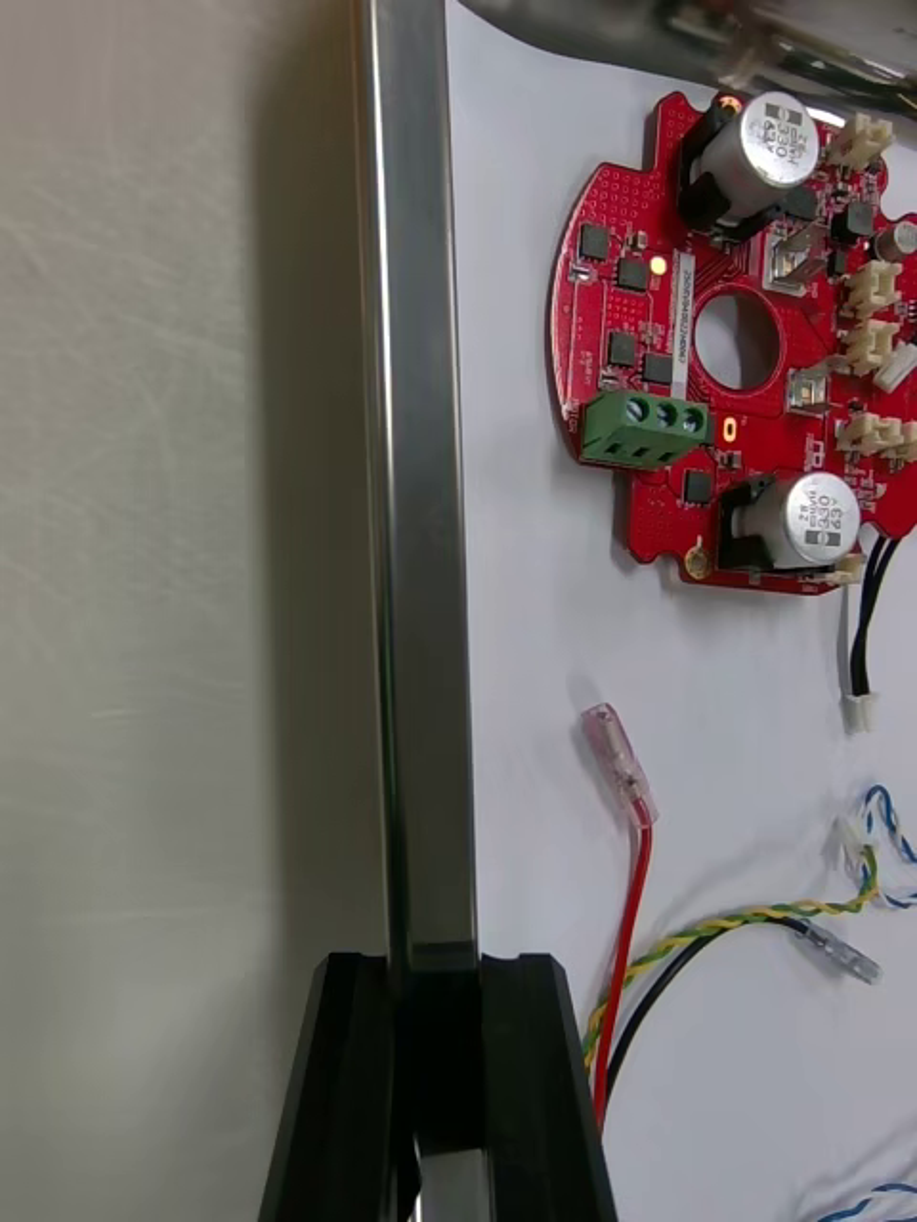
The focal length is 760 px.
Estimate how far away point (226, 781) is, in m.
0.135
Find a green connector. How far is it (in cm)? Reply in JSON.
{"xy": [640, 430], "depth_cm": 14.4}
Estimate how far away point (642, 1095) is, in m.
0.164
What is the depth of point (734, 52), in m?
0.163
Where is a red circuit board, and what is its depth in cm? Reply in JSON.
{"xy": [759, 430], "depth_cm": 16.7}
